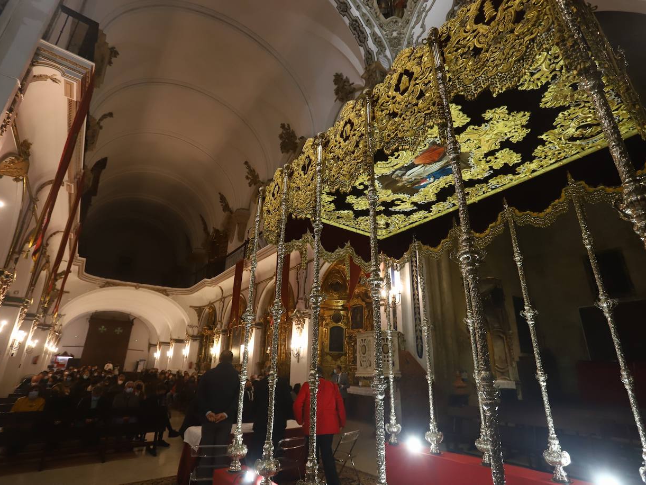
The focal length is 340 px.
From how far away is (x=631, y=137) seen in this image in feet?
11.5

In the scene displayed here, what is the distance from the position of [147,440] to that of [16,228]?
501 cm

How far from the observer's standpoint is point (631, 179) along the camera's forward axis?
4.98 feet

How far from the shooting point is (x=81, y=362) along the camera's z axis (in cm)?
2239

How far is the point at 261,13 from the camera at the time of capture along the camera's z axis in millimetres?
8519

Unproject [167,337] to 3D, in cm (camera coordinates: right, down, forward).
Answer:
(-936, 575, 2073)

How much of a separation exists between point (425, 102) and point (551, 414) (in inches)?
142

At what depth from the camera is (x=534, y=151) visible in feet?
12.8

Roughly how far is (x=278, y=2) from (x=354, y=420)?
413 inches

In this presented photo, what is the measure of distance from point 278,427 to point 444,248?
367 cm

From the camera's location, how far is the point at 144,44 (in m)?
9.20

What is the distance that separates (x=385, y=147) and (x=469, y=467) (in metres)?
3.09

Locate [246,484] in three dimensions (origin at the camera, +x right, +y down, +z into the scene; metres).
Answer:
(-0.69, 2.18, 3.06)

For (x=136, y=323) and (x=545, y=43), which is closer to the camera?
(x=545, y=43)

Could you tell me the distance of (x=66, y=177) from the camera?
21.6 ft

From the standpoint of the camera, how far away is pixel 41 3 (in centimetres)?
344

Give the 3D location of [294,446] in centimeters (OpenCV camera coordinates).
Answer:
(-33, 238, 395)

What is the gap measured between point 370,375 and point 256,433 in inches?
155

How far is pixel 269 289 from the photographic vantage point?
38.9 ft

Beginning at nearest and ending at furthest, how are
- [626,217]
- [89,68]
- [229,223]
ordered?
[626,217], [89,68], [229,223]

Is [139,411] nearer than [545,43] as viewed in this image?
No

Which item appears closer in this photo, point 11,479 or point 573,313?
point 11,479

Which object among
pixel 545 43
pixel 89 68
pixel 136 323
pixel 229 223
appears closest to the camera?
pixel 545 43
